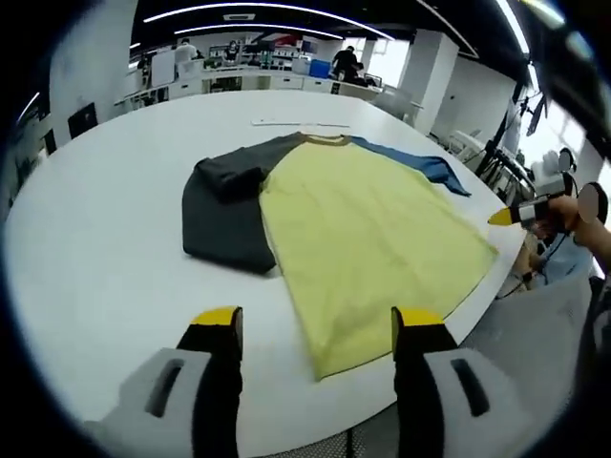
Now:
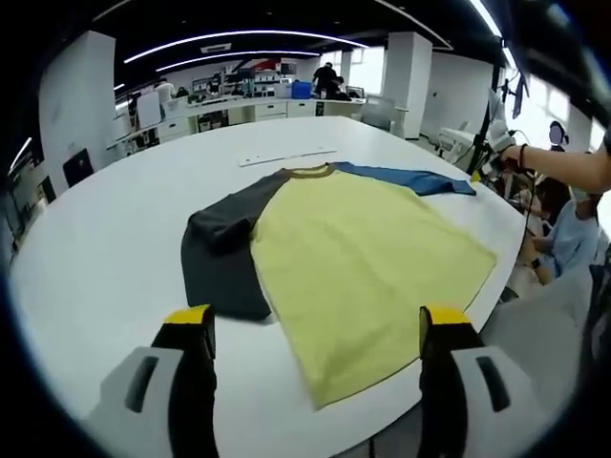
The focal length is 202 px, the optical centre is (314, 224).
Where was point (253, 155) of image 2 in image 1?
[268, 116]
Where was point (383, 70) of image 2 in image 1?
[404, 64]
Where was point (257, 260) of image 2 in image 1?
[265, 212]
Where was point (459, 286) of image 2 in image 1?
[463, 272]
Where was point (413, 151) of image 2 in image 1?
[426, 141]
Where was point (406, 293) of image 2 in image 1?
[414, 267]
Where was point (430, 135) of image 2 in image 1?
[440, 135]
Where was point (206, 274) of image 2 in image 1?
[208, 220]
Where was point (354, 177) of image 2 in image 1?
[368, 152]
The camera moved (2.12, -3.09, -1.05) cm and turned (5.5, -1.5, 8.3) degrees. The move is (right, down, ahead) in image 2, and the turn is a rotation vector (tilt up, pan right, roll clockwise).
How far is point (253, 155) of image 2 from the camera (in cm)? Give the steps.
Match in image 1: (268, 116)
Lens distortion: too large to triangulate
Depth ~ 54.8 cm
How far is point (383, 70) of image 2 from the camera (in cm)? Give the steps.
Match in image 1: (404, 64)
Lens distortion: too large to triangulate
Depth ~ 394.7 cm
